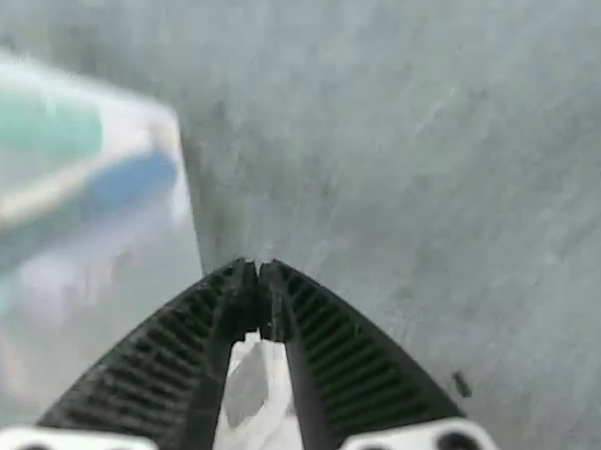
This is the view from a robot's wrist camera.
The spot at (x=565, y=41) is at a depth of 228 millimetres.
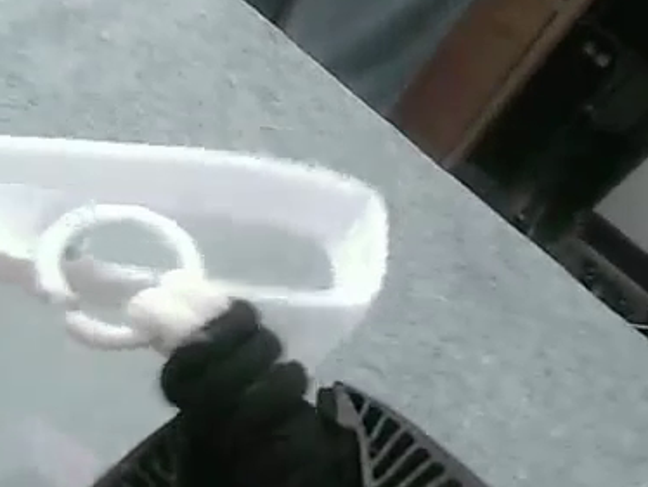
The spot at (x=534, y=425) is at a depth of 419 millimetres.
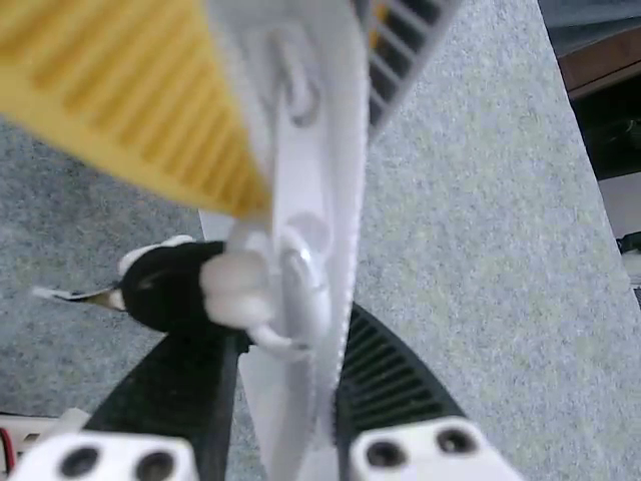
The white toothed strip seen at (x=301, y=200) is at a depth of 78 millimetres.
